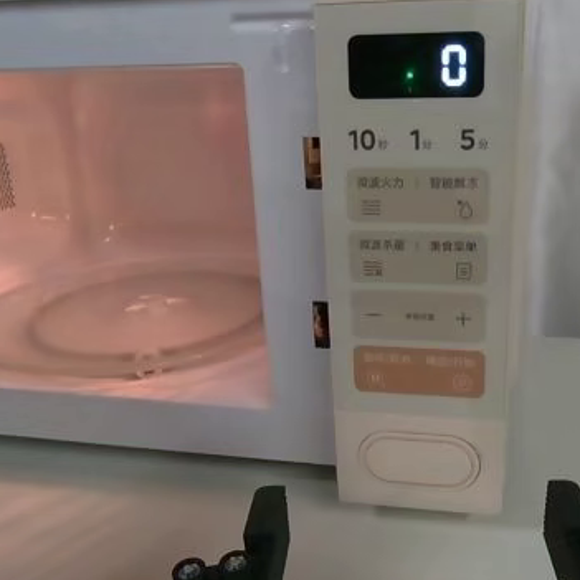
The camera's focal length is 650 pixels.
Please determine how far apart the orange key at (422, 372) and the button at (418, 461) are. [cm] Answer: 4.7
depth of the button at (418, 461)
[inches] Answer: 12.1
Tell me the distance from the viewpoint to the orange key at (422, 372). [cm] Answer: 29.1
